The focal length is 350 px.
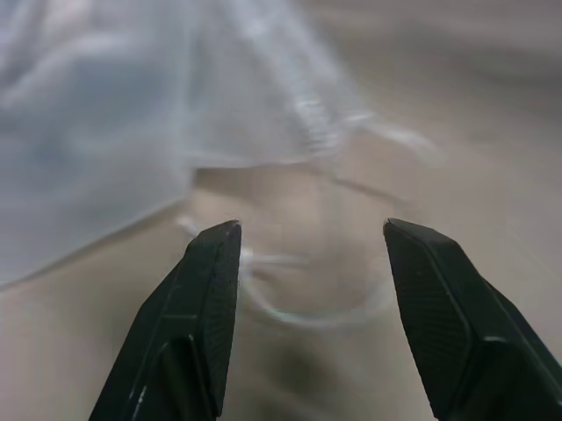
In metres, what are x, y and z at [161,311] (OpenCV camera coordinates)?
(-0.022, 0.019, 0.064)

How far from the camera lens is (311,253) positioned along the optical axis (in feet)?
0.409

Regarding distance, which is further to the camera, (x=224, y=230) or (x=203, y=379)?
(x=224, y=230)

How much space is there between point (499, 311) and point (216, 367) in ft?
0.175

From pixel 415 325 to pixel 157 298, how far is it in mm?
56

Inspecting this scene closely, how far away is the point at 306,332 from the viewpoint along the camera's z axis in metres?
0.106

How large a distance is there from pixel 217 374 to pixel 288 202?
0.270 feet

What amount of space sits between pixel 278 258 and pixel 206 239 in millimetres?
48

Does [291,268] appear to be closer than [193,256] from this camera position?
No

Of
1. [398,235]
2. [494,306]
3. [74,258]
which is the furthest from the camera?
[74,258]

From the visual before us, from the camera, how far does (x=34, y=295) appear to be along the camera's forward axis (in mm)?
122

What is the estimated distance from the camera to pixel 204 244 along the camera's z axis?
0.258ft

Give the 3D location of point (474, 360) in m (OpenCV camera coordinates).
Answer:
(0.033, 0.026, 0.059)

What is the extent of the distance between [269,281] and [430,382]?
6.2cm

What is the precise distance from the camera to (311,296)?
0.115 m

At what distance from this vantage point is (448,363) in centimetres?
6.5

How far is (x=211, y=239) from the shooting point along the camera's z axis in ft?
0.269

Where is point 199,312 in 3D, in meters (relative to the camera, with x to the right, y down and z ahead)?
(-0.015, 0.018, 0.063)

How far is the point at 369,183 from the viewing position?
0.462 feet

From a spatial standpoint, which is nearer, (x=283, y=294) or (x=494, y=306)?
(x=494, y=306)

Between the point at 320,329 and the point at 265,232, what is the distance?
0.141 feet

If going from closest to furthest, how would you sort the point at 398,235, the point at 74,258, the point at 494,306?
the point at 494,306 → the point at 398,235 → the point at 74,258

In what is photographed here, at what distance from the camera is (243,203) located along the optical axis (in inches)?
5.62
